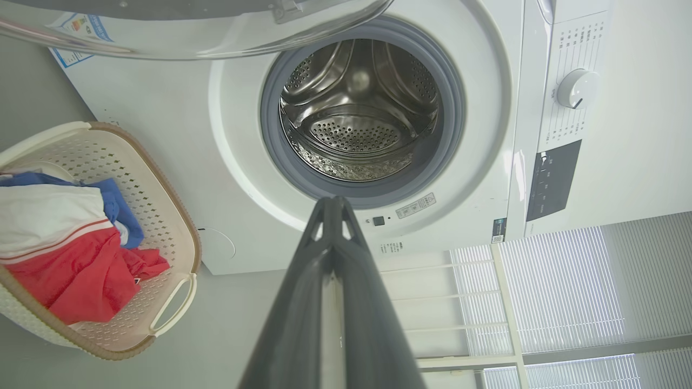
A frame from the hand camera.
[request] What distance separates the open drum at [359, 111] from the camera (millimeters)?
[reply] The open drum at [359, 111] appears at a camera distance of 816 mm.
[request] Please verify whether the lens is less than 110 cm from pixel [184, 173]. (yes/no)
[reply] Yes.
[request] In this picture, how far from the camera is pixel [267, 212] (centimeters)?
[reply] The estimated depth of pixel [267, 212] from the camera is 55 cm.
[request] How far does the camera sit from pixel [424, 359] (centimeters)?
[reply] Pixel [424, 359] has a depth from the camera of 165 cm.
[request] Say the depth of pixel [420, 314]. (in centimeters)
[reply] Relative to the camera, pixel [420, 314] sits at a depth of 181 cm.
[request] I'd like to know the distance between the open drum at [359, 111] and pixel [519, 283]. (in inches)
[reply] Measured point to point, the open drum at [359, 111] and pixel [519, 283] are 63 in apart.
